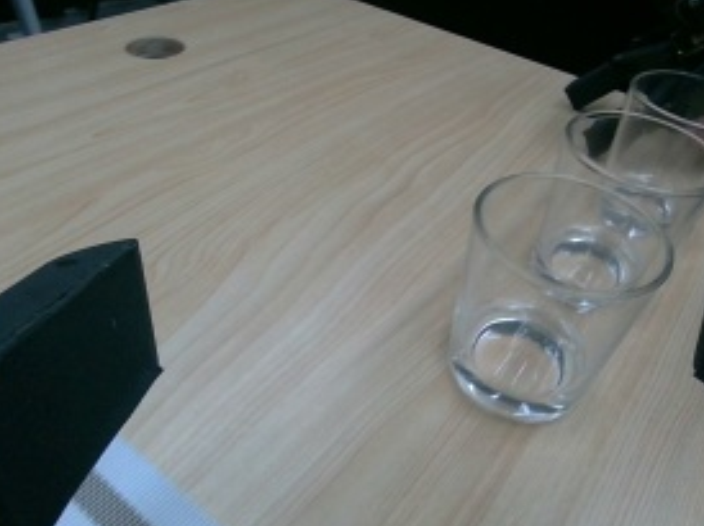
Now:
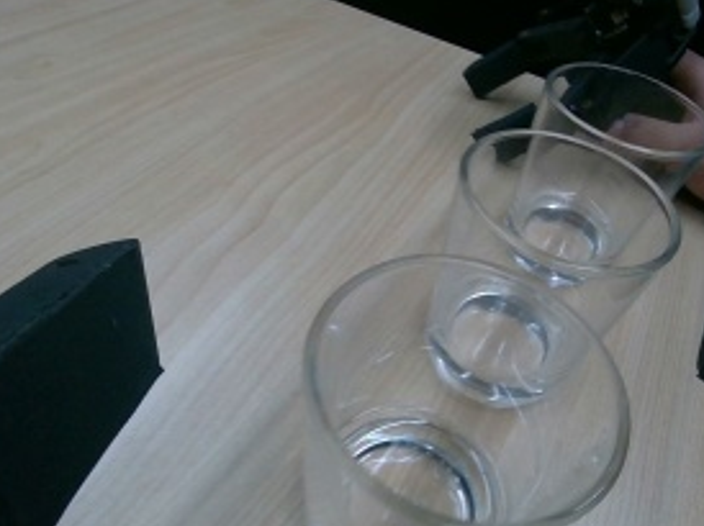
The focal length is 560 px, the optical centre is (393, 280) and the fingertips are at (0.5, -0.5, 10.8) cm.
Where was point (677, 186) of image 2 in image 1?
out of view
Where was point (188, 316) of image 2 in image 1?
[353, 248]
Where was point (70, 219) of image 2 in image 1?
[274, 178]
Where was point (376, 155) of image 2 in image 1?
[492, 146]
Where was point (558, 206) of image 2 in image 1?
[638, 186]
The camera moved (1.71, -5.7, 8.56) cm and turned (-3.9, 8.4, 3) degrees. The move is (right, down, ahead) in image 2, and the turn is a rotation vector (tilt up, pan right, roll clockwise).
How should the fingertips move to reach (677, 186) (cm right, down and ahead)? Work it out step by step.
Match in image 1: out of view, so can't triangulate
Estimated depth ~ 22.8 cm
Right of the camera = (x - centre x) * depth / focal length = (677 - 393) * 22.8 / 560 = 11.6 cm
Down from the camera = (y - centre y) * depth / focal length = (186 - 280) * 22.8 / 560 = -3.8 cm
From the fingertips = (right, down, depth) - fingertips = (11.6, -3.8, 22.8) - (0.5, -0.5, 10.8) = (11.1, -3.3, 12.0) cm
Between the fingers? no
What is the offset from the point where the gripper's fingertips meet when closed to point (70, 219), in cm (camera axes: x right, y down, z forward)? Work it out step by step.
Match in image 1: (274, 178)
Lens distortion: small
Corrected for the turn = (274, 178) rotated by (3.9, -8.4, -3) degrees = (176, 142)
Disparity in x = 176 - 70 = 106 px
Pixels from centre = 176 - 393 = -217 px
Depth = (focal length * move right - pixels from centre * move ahead) / disparity = (560 * 1.71 - (-217) * 8.56) / 106 = (957.6 - (-1857.52)) / 106 = 2815.12 / 106 = 26.6 cm
Right of the camera ~ -15.5 cm
Down from the camera ~ -2.9 cm
From the fingertips = (right, down, depth) - fingertips = (-15.5, -2.9, 26.6) - (0.5, -0.5, 10.8) = (-16.0, -2.4, 15.8) cm
Between the fingers? no
